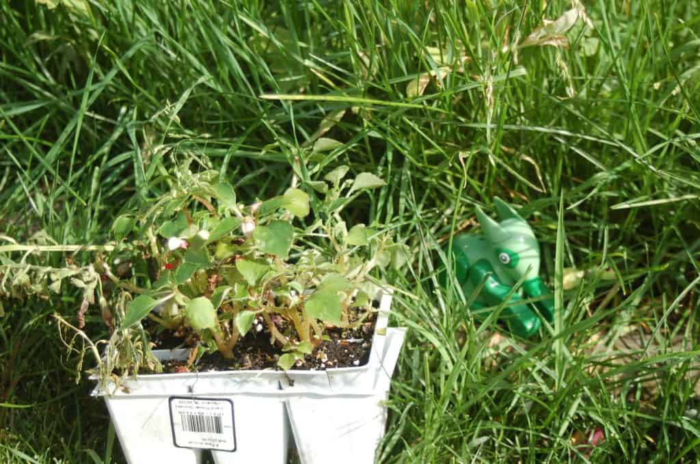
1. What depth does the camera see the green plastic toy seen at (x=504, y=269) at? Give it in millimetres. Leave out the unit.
655
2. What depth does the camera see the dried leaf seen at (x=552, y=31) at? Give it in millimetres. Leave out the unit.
640
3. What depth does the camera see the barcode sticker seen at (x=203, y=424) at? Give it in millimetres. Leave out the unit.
586
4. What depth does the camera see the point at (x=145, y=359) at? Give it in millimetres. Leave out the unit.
586
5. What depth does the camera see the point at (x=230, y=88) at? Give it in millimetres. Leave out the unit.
690
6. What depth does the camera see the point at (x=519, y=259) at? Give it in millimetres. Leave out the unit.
645
